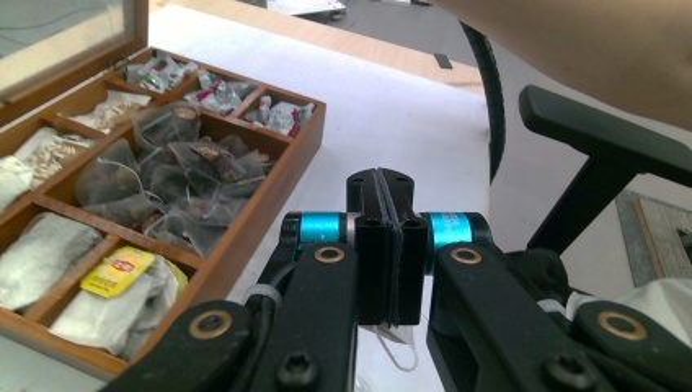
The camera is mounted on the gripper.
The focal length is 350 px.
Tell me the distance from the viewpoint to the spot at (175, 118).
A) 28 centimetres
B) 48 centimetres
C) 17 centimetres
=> A)
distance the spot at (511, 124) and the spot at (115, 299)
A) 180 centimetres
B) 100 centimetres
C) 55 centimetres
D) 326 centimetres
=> A)
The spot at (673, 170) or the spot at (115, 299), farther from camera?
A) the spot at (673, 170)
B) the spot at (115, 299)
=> A)
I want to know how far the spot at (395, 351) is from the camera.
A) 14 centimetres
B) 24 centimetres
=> B)
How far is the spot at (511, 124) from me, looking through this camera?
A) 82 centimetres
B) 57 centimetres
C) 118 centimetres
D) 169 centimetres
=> D)
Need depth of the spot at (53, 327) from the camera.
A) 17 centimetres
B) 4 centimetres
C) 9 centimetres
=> A)
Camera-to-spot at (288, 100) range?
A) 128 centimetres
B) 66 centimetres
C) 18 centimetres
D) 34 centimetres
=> D)
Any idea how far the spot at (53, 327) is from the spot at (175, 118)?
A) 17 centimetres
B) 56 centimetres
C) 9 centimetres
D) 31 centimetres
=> A)
